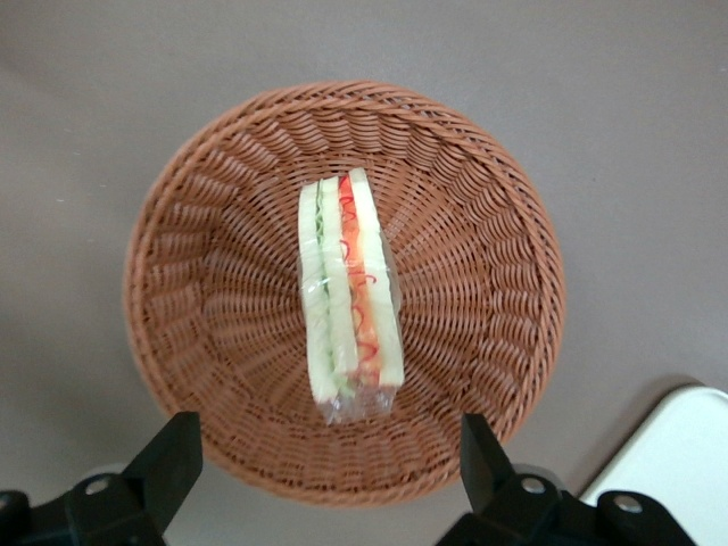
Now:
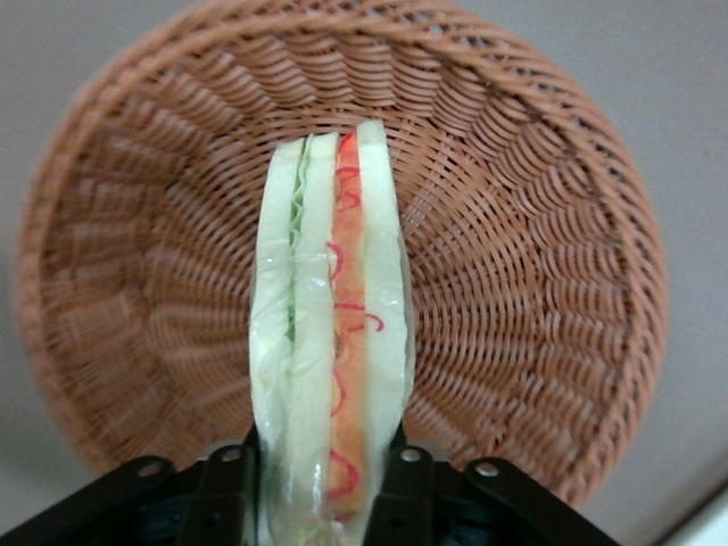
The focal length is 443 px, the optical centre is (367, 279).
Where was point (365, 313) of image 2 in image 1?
[365, 275]
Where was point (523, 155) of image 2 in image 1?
[466, 181]
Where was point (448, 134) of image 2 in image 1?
[418, 169]
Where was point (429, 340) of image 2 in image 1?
[410, 314]
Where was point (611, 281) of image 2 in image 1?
[528, 262]
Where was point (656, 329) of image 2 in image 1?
[558, 292]
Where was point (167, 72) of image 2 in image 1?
[237, 133]
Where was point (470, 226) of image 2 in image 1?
[435, 231]
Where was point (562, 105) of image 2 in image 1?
[485, 150]
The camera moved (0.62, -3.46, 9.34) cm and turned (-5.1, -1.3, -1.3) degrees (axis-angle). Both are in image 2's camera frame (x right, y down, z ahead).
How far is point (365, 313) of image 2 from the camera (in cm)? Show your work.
In image 1: (365, 275)
Lens distortion: small
Without the rotation = (365, 275) rotated by (5.1, 1.3, 1.3) degrees = (376, 235)
Disparity in y = 235 - 313 = -78 px
Pixels from centre = 235 - 279 = -44 px
Depth = (focal length · move down - pixels from centre · move ahead) / disparity = (443 · (-3.46) - (-44) · 9.34) / (-78) = (-1532.78 - (-410.96)) / (-78) = -1121.82 / (-78) = 14.4 cm
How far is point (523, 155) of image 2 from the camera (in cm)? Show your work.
In image 1: (466, 181)
Lens distortion: small
Without the rotation = (466, 181) rotated by (5.1, 1.3, 1.3) degrees = (482, 141)
Disparity in x = 482 - 523 = -41 px
Pixels from centre = 482 - 367 = 115 px
Depth = (focal length · move right - pixels from centre · move ahead) / disparity = (443 · 0.62 - 115 · 9.34) / (-41) = (274.66 - 1074.1) / (-41) = -799.44 / (-41) = 19.5 cm
